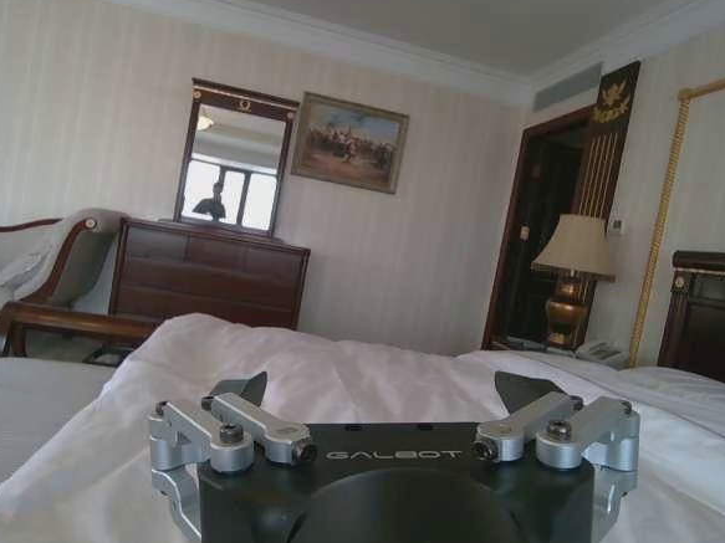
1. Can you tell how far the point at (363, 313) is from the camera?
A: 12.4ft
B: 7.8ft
A
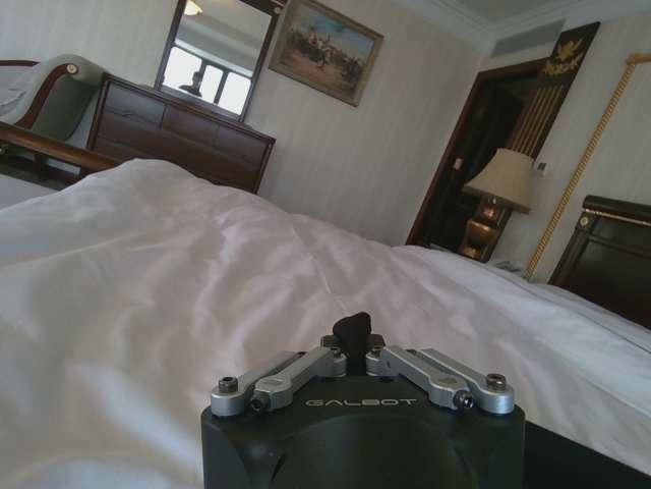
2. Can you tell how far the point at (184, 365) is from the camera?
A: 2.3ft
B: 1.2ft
B
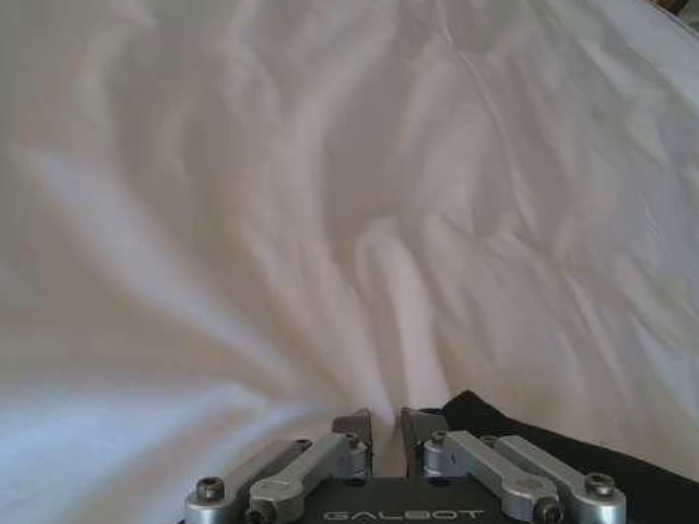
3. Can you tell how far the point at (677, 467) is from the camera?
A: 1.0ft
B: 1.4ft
A
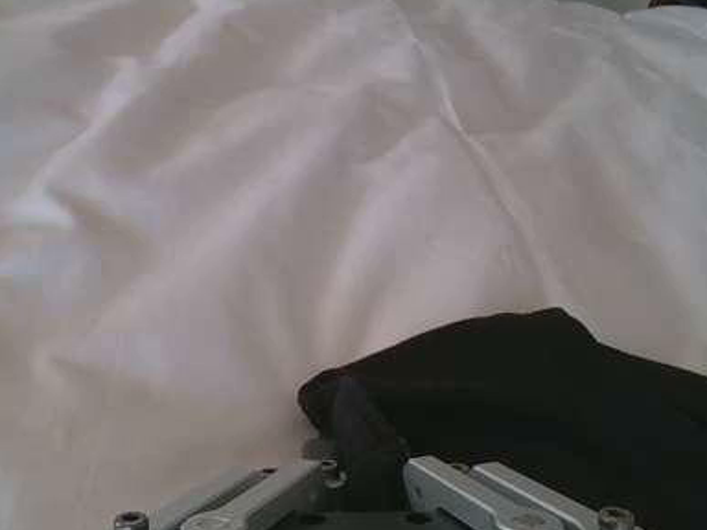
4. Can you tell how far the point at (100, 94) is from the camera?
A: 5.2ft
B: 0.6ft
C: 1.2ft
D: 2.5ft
C
